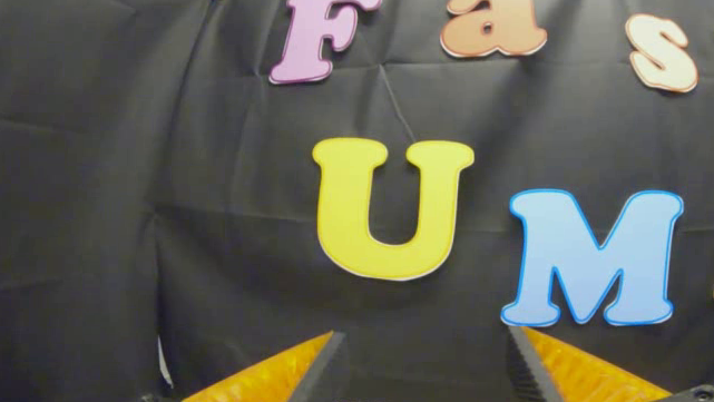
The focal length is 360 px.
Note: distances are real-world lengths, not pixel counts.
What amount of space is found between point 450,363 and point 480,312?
0.148m

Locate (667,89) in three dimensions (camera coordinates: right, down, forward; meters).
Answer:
(0.640, -0.261, 0.497)

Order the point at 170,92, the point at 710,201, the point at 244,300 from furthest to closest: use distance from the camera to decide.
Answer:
the point at 170,92
the point at 244,300
the point at 710,201

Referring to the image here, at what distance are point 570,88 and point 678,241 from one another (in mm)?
425

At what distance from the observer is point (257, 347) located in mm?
789

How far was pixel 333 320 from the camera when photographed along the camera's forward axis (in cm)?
72.9

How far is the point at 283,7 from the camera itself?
2.988 feet

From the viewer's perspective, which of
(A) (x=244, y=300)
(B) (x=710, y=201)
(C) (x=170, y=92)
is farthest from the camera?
(C) (x=170, y=92)

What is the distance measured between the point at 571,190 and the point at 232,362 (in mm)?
931

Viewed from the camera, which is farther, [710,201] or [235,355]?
[235,355]

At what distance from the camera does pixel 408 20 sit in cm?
77.2

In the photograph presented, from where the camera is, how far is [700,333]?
0.408 metres

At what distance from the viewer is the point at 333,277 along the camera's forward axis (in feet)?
2.401

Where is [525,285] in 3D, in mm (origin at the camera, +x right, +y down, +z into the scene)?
(310, 188, 600)

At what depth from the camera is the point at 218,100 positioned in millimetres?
926

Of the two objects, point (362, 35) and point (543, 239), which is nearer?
point (543, 239)

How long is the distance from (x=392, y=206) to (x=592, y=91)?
1.653ft

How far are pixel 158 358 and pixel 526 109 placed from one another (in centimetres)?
123.7

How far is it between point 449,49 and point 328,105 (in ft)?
1.045

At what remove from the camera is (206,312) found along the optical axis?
84.4 cm

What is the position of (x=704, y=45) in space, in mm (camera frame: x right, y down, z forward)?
(787, -409, 442)

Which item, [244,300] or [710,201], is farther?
[244,300]

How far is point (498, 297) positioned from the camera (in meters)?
0.623
